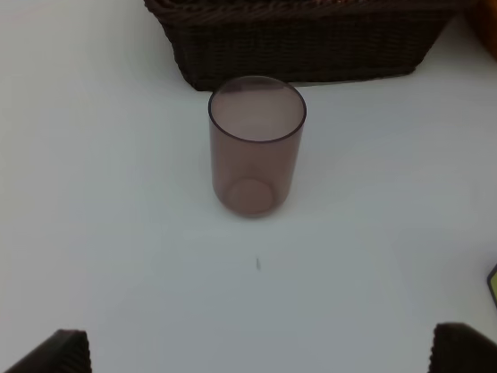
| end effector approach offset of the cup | 29.3 centimetres. |
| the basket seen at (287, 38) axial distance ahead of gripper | 39.3 centimetres. |
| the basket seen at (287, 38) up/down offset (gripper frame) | 2.9 centimetres up. |
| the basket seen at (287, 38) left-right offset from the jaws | 3.6 centimetres right. |
